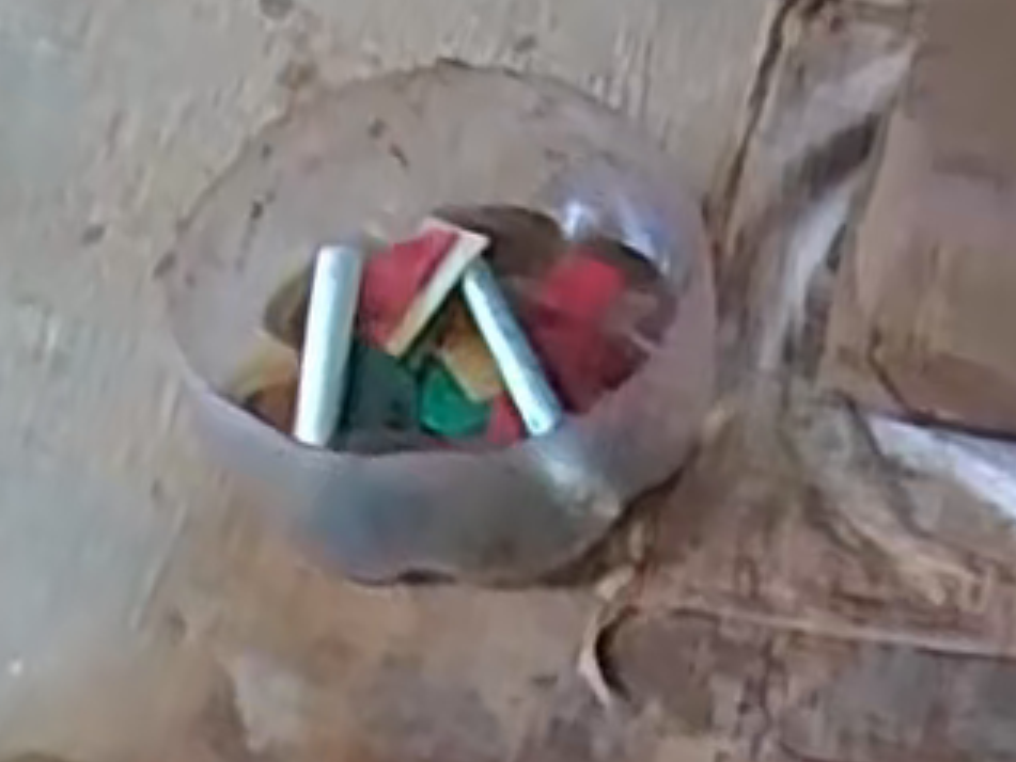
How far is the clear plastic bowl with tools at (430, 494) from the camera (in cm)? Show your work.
Edge pixels: (165, 322), (719, 322)
Real size ≈ 25.9 cm
Apparent size = 719 - 165 = 554 px
Focal length ≈ 2030 px
Distance from the camera = focal length * real size / apparent size = 2030 * 25.9 / 554 = 94.9 cm
